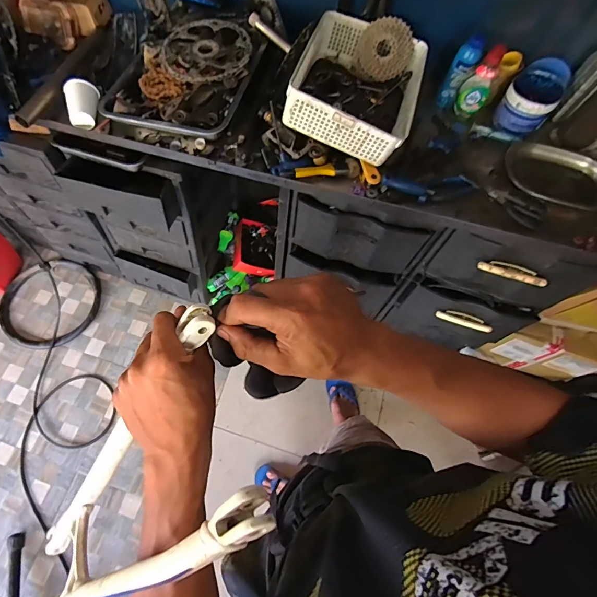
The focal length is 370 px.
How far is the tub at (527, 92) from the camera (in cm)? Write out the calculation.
Edges: (558, 58), (508, 133)
Real span ≈ 20.0 cm
Apparent span = sqrt((558 - 508)^2 + (133 - 58)^2) = 90 px
Distance = focal length * real span / apparent span = 370 * 20.0 / 90 = 82.2 cm
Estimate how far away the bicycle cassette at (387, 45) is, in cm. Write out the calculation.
Edges: (383, 16), (383, 82)
Real span ≈ 14.9 cm
Apparent span = 82 - 16 = 66 px
Distance = focal length * real span / apparent span = 370 * 14.9 / 66 = 83.5 cm
